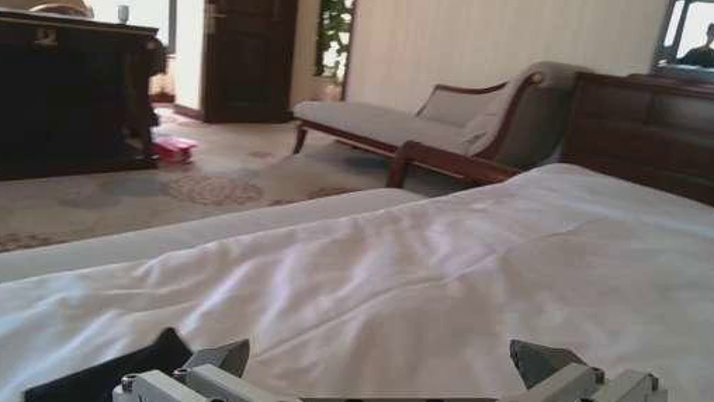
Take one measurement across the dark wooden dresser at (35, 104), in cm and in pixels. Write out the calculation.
Physical span ≈ 81.8 cm
Edges: (35, 14), (35, 176)
Span in pixels = 176 − 14 = 162 px
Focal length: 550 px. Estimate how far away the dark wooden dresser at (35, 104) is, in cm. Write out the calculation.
Depth = focal length × physical span / span in pixels = 550 × 81.8 / 162 = 277.7 cm
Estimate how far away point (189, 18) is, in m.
4.755
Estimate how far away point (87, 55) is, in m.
2.994
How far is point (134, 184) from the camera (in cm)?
298.2
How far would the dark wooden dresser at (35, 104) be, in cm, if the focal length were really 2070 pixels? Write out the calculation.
Depth = focal length × physical span / span in pixels = 2070 × 81.8 / 162 = 1045.2 cm
